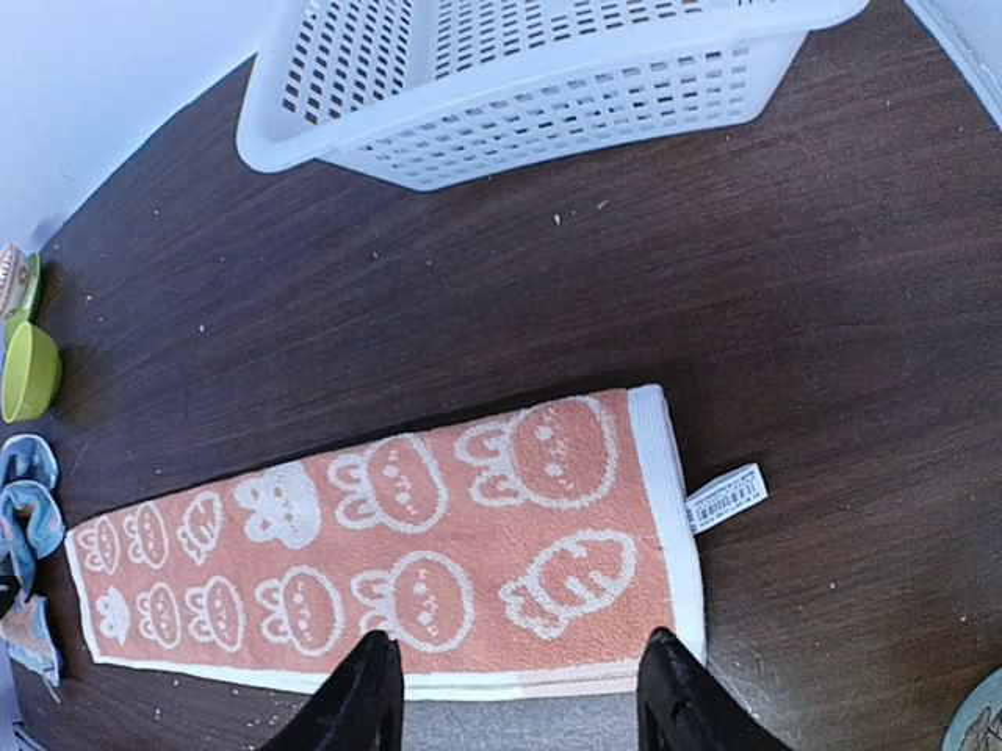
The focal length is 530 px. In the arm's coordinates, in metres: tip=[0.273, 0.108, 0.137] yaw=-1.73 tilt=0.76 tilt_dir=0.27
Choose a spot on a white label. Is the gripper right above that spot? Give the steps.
White label: pixel (736, 492)
Where the gripper would land: (627, 578)
Offset right in the image ~ 0.046 m
Offset up in the image ~ 0.032 m
Image right, in the arm's axes = (cos(yaw), sin(yaw)) = (cos(-1.73), sin(-1.73)) = (-0.159, -0.987)
Image up, in the arm's axes = (-sin(yaw), cos(yaw)) = (0.987, -0.159)
Move = offset right * image right + offset up * image up = 0.046 * (-0.159, -0.987) + 0.032 * (0.987, -0.159) = (0.024, -0.050) m
Target = tip + move = (0.273, 0.108) + (0.024, -0.050) = (0.297, 0.058) m
Length of the move = sqrt(0.024**2 + (-0.050)**2) = 0.055 m
Lined up (within 0.02 m)? 0.055 >= 0.02, so no
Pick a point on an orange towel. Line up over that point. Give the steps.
Orange towel: pixel (520, 546)
Where the gripper would land: (627, 578)
Offset right in the image ~ -0.046 m
Offset up in the image ~ 0.014 m
Image right, in the arm's axes = (cos(yaw), sin(yaw)) = (cos(-1.73), sin(-1.73)) = (-0.159, -0.987)
Image up, in the arm's axes = (-sin(yaw), cos(yaw)) = (0.987, -0.159)
Move = offset right * image right + offset up * image up = -0.046 * (-0.159, -0.987) + 0.014 * (0.987, -0.159) = (0.021, 0.043) m
Target = tip + move = (0.273, 0.108) + (0.021, 0.043) = (0.294, 0.151) m
Length of the move = sqrt(0.021**2 + 0.043**2) = 0.048 m
Lined up already (within 0.02 m)? 0.048 >= 0.02, so no
